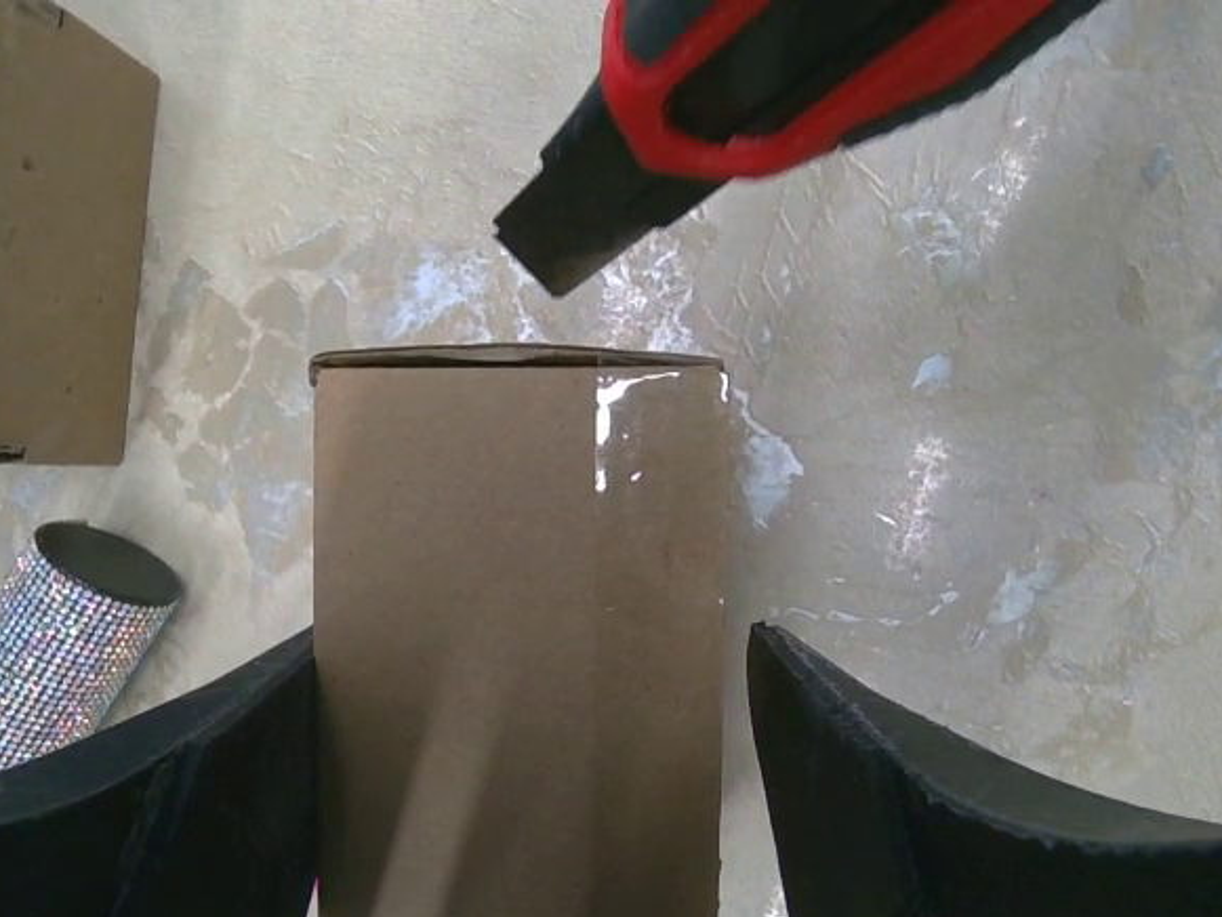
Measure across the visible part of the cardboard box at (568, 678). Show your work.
Real span ~ 5.8 cm
Endpoints: (320, 678), (720, 678)
Span in the image = 720 - 320 = 400 px
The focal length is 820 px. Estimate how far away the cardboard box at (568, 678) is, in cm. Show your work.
Distance from the camera = focal length * real span / span in the image = 820 * 5.8 / 400 = 11.9 cm
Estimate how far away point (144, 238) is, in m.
0.231
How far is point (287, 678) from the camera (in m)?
0.114
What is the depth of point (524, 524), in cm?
11.4
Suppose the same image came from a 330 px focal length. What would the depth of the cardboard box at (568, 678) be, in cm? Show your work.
Distance from the camera = focal length * real span / span in the image = 330 * 5.8 / 400 = 4.8 cm
